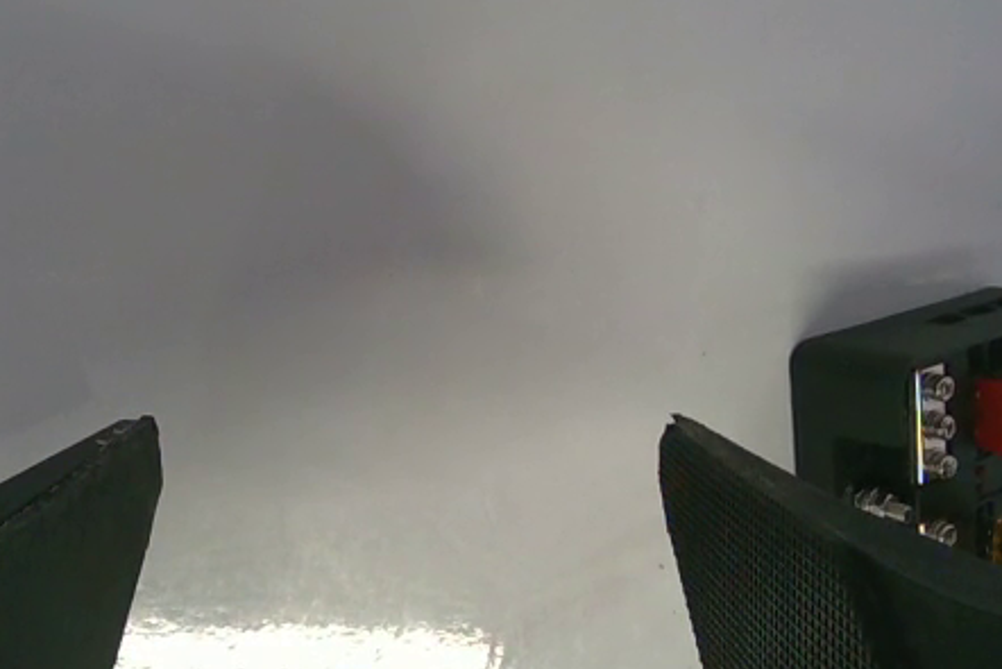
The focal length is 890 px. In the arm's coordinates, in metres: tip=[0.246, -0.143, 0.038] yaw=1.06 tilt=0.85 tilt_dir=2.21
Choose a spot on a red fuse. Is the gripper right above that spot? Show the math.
Red fuse: pixel (1000, 397)
Going straight down, the gripper lands at: (309, 395)
Gap right in the picture ≈ 0.166 m
Gap up in the picture ≈ -0.009 m
Picture right, in the arm's axes = (cos(yaw), sin(yaw)) = (cos(1.06), sin(1.06)) = (0.489, 0.872)
Picture up, in the arm's axes = (-sin(yaw), cos(yaw)) = (-0.872, 0.489)
Move = gap right · picture right + gap up · picture up = 0.166 · (0.489, 0.872) + (-0.009) · (-0.872, 0.489) = (0.089, 0.140) m
Target = tip + move = (0.246, -0.143) + (0.089, 0.140) = (0.335, -0.003) m
Length of the move = √(0.089² + 0.140²) = 0.166 m
Lined up (within 0.02 m)? 0.166 ≥ 0.02, so no
